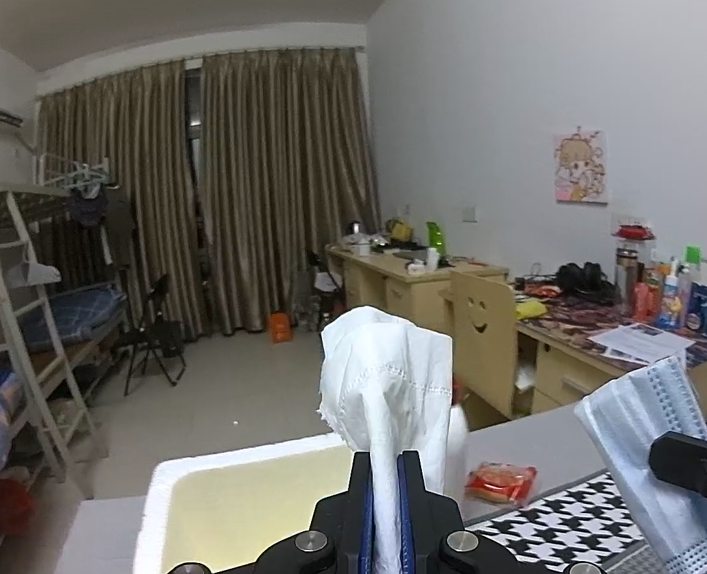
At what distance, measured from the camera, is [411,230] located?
3.057m

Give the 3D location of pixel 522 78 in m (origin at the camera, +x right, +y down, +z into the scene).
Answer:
(0.785, -1.065, 1.647)

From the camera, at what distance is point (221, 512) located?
0.239 metres

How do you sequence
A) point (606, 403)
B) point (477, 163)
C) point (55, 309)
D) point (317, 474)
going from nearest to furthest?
point (606, 403), point (317, 474), point (477, 163), point (55, 309)

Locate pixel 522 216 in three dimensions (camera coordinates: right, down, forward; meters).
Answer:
(0.819, -0.376, 1.830)

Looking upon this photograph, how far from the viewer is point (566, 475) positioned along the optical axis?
0.406 metres

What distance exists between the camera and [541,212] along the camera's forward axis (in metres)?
1.689

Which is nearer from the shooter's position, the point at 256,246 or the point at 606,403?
the point at 606,403

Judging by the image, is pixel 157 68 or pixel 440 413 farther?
pixel 157 68

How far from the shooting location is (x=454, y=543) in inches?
2.69

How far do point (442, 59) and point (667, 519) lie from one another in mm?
2802

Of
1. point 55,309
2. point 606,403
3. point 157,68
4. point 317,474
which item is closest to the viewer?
point 606,403

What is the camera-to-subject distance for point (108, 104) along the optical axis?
119.88 inches

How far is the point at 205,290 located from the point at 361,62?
9.113 feet

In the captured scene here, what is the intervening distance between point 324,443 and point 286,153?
3.691m

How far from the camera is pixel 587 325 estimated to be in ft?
3.239

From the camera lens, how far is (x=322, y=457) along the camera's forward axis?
0.843 ft

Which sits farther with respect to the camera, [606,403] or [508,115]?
[508,115]

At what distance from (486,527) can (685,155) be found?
51.53 inches

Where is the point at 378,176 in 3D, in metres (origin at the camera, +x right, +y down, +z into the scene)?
(0.229, -1.080, 3.774)

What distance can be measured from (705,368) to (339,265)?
288.9 centimetres

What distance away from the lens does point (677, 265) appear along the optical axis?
0.968 meters

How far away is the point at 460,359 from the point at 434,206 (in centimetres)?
160.7
